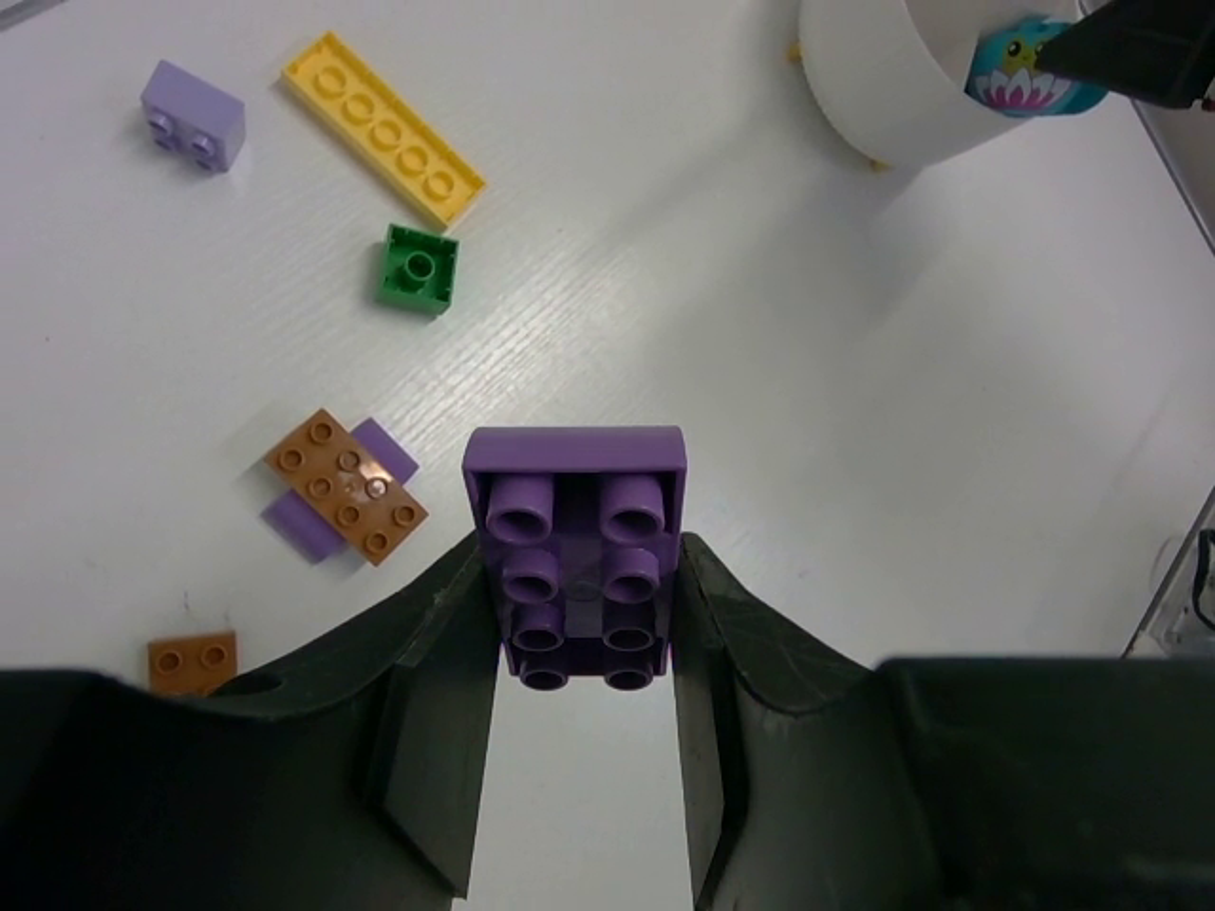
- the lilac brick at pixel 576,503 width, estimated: 1.2 inches.
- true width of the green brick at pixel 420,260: 1.3 inches.
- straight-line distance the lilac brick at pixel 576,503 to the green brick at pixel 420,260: 10.1 inches.
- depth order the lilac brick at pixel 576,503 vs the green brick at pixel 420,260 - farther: The green brick.
